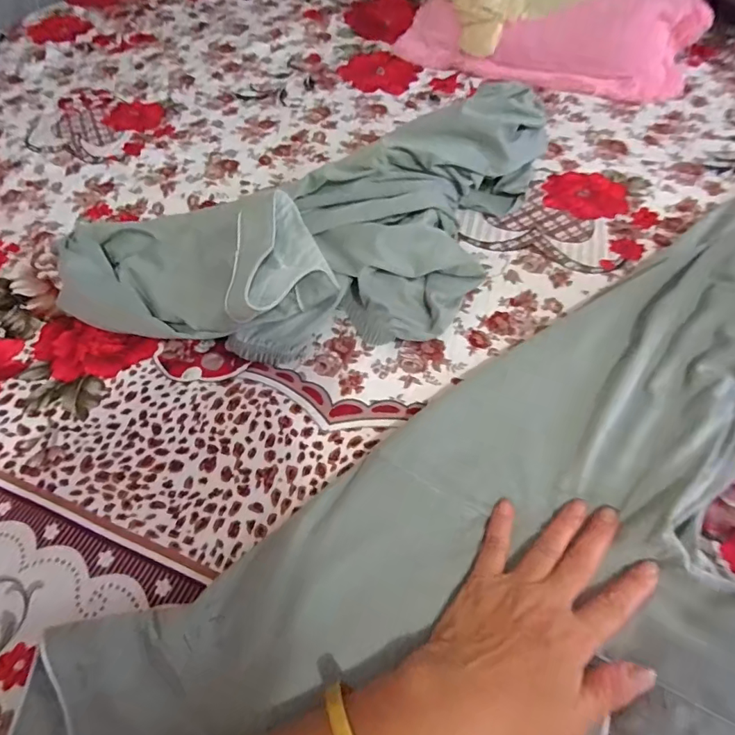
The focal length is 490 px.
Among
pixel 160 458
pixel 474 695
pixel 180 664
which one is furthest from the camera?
pixel 160 458

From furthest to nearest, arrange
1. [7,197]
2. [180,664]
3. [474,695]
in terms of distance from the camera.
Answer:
1. [7,197]
2. [180,664]
3. [474,695]

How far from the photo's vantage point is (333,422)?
383 millimetres

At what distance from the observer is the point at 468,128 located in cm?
43.7

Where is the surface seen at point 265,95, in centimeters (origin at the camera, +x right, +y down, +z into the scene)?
(-13.7, -36.3, 64.9)

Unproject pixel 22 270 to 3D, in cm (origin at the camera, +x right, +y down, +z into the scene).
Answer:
(-34.8, -9.8, 49.0)

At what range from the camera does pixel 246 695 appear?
0.928 feet

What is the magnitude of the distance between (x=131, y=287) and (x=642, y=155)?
1.797 ft

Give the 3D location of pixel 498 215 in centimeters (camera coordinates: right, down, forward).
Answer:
(13.4, -15.6, 49.7)

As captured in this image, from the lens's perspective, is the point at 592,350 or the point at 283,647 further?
the point at 592,350

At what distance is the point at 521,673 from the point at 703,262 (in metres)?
0.348

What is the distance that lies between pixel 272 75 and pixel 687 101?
1.743 ft

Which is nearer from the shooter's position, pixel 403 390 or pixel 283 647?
pixel 283 647

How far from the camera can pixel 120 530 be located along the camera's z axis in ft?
1.129

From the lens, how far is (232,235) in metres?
0.428

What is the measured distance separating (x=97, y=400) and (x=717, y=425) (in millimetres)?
481

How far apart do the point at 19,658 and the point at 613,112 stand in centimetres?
75.9

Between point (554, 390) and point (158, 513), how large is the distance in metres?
0.312

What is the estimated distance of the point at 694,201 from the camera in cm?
48.9

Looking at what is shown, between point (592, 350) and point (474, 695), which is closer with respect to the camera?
point (474, 695)

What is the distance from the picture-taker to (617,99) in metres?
0.591

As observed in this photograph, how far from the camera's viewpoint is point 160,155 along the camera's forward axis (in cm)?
58.5

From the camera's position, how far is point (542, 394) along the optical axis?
1.250ft
